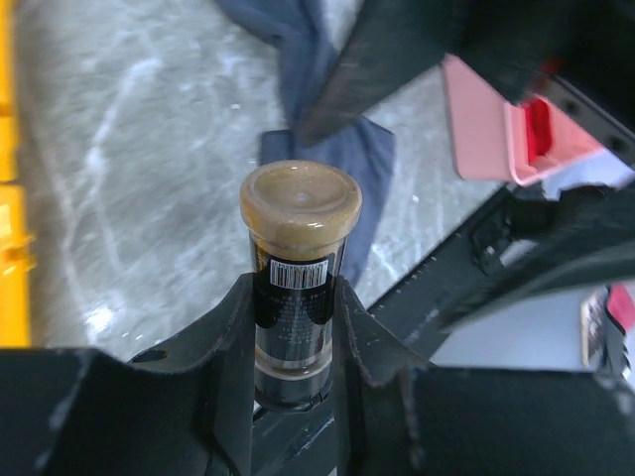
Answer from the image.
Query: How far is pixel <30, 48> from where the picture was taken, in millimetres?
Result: Around 253 mm
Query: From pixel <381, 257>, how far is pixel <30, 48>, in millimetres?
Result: Around 360 mm
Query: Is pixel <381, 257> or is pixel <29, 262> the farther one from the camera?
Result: Pixel <381, 257>
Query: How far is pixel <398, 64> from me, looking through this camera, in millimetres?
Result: Around 147 mm
